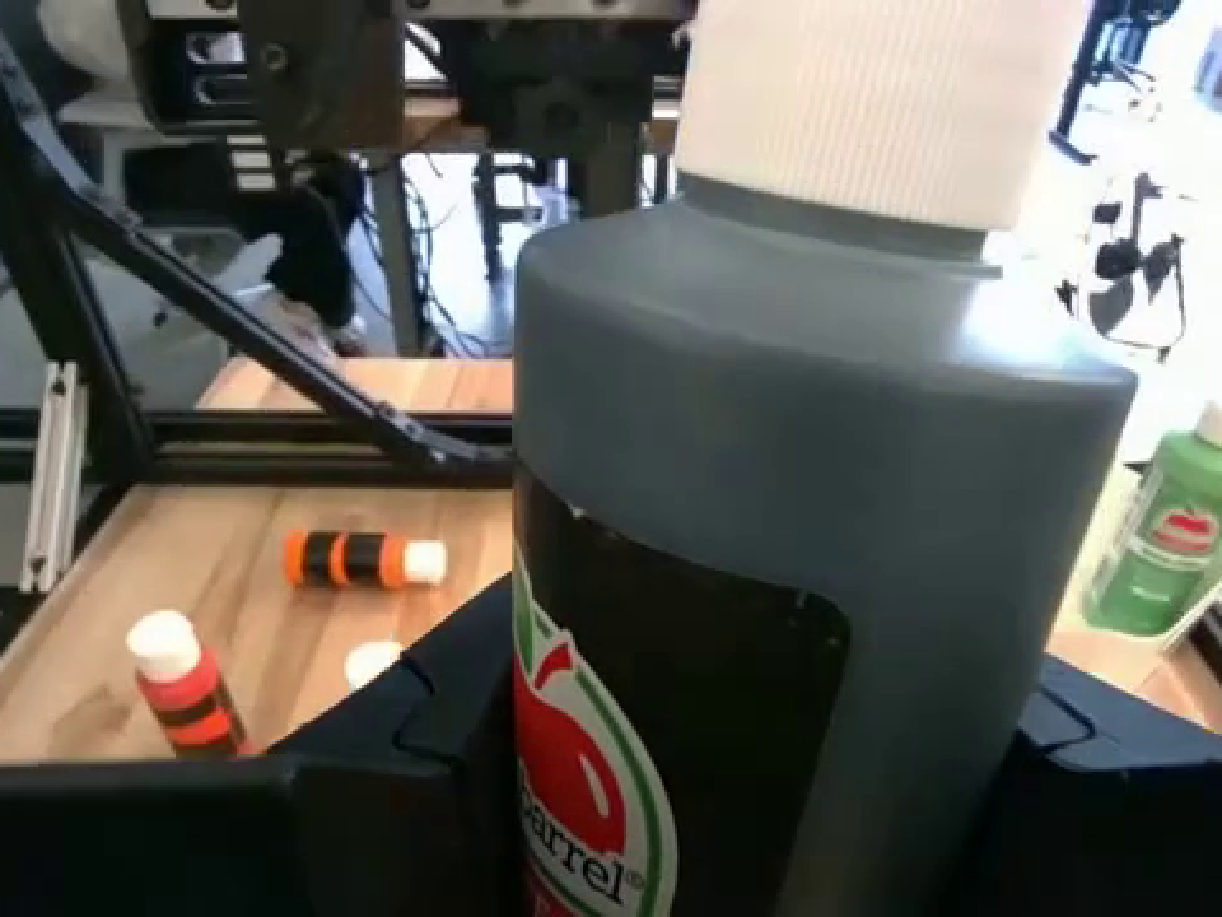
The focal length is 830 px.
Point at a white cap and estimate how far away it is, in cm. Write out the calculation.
Location: (161, 640)
Edge pixels: (150, 614), (179, 679)
Size in the image = √((179 − 150)² + (679 − 614)²) = 71 px
Physical size ≈ 3.3 cm
Depth = focal length × physical size / size in the image = 830 × 3.3 / 71 = 38.6 cm
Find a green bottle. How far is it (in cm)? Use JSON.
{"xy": [1202, 480], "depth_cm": 42.5}
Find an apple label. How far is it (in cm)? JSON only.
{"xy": [596, 816], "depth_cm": 6.4}
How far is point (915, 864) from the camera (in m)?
0.064
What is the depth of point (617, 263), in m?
0.052
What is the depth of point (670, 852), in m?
0.062
